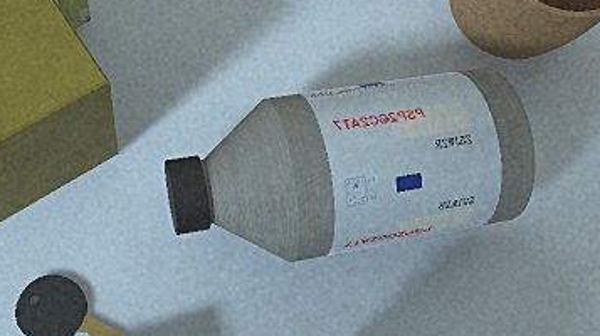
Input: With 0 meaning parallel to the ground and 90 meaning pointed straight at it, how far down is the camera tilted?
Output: Around 70°.
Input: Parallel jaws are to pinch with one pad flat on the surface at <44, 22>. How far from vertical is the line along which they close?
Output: Around 0°.
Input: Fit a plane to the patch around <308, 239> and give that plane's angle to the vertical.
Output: Around 28°.
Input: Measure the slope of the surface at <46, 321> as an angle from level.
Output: Around 0°.
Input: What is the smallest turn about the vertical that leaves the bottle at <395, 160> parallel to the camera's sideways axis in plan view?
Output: Around 13°.
